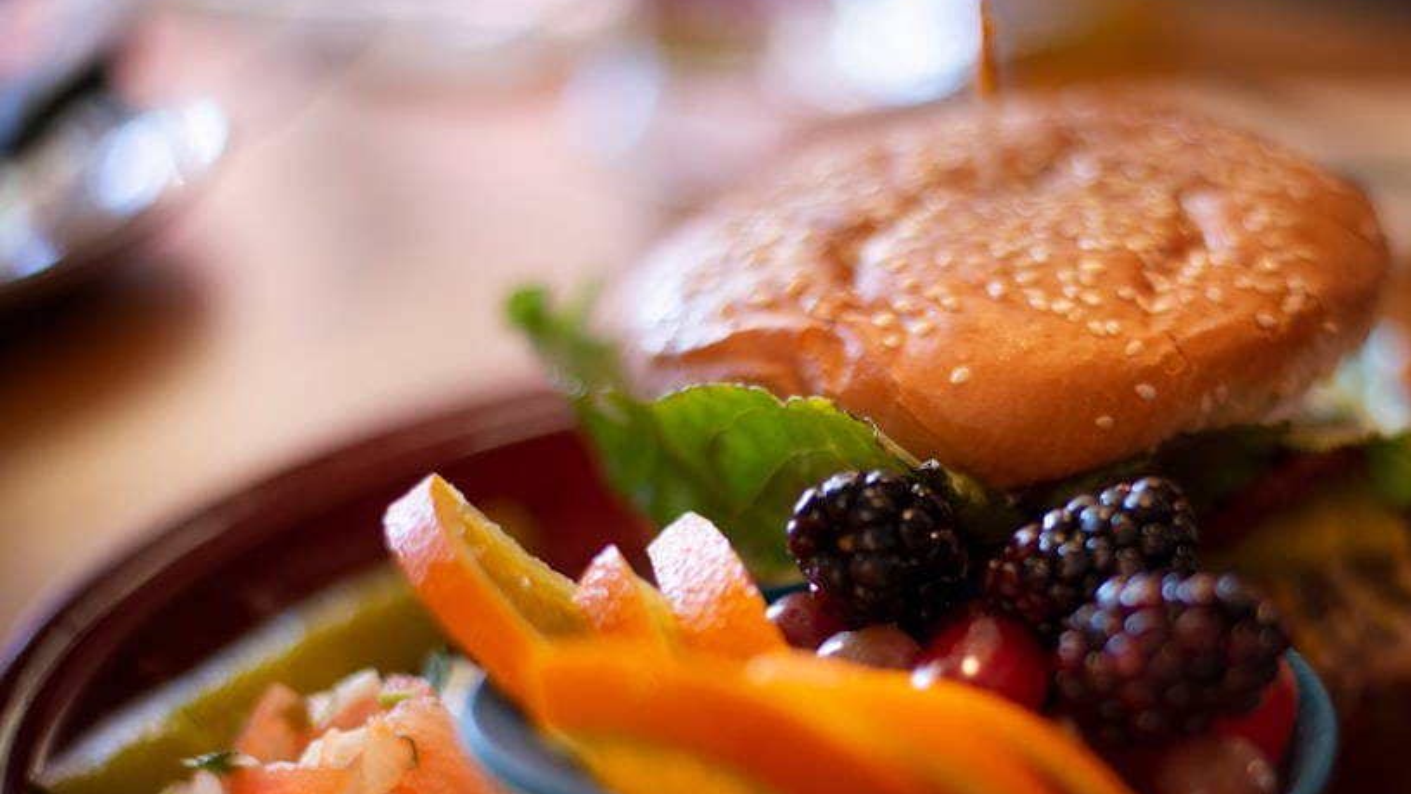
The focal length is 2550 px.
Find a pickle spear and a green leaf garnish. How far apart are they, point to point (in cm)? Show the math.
Pickle spear: pixel (227, 699), depth ≈ 33.9 cm
Green leaf garnish: pixel (721, 445), depth ≈ 33.1 cm
Gap across the image ≈ 7.4 cm
Depth gap = 33.9 - 33.1 = 0.8 cm
Total distance = √(gap across the image² + depth gap²) = √(7.4² + 0.8²) = 7.4 cm
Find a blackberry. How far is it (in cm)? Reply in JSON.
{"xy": [1166, 658], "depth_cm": 25.1}
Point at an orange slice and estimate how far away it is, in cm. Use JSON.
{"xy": [749, 736], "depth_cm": 23.9}
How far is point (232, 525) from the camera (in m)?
0.38
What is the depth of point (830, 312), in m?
0.33
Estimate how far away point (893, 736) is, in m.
0.24
